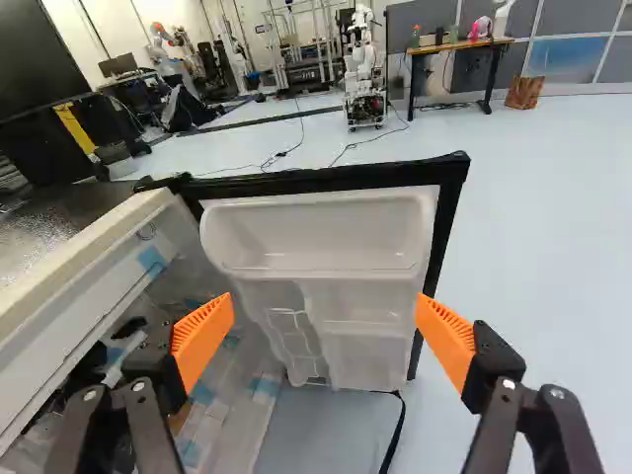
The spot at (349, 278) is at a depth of 43.4 centimeters.
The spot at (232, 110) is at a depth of 561.0 centimeters.
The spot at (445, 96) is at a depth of 321.6 centimeters.
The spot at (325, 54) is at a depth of 535.0 centimeters.
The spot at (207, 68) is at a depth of 665.9 centimeters.
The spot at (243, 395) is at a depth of 80.8 centimeters.
